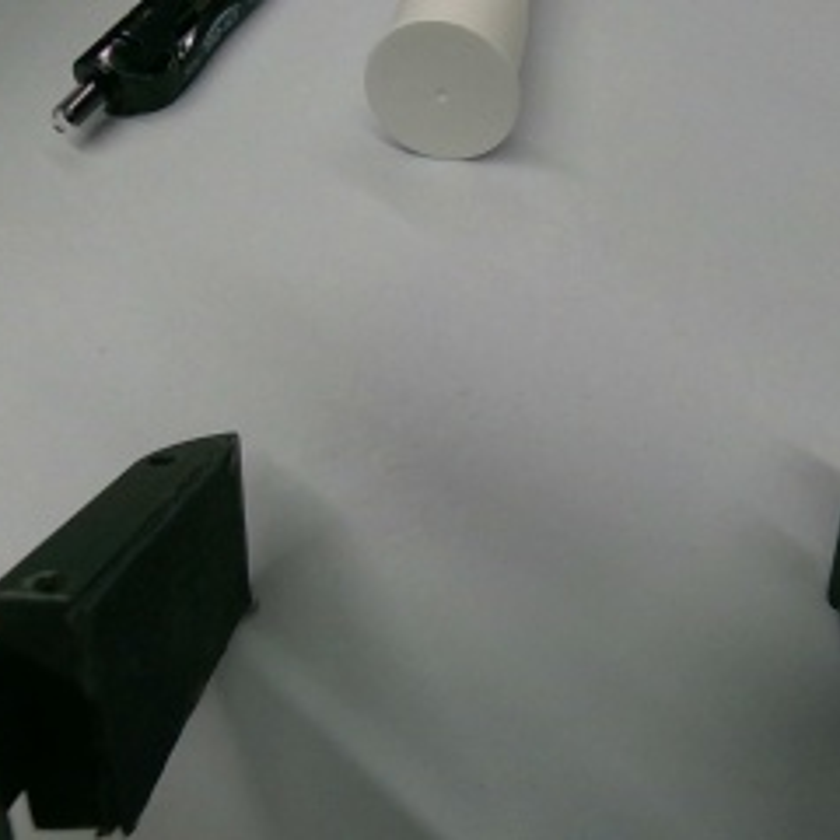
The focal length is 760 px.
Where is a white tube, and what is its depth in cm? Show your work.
Position in the image: (446, 57)
Endpoints: (369, 78), (516, 78)
Apparent size = 516 - 369 = 147 px
Actual size: about 2.5 cm
Distance from the camera = focal length * actual size / apparent size = 760 * 2.5 / 147 = 12.9 cm
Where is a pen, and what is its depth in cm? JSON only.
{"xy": [138, 68], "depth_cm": 14.2}
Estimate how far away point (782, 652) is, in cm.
8.7
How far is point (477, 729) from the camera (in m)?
0.09
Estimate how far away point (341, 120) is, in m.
0.14
